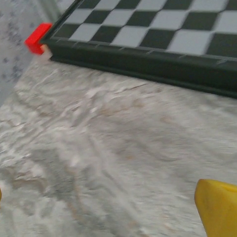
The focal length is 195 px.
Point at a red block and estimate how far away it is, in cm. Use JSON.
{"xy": [38, 39], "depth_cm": 36.9}
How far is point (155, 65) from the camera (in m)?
0.246
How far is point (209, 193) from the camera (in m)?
0.082
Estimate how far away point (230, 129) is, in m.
0.204
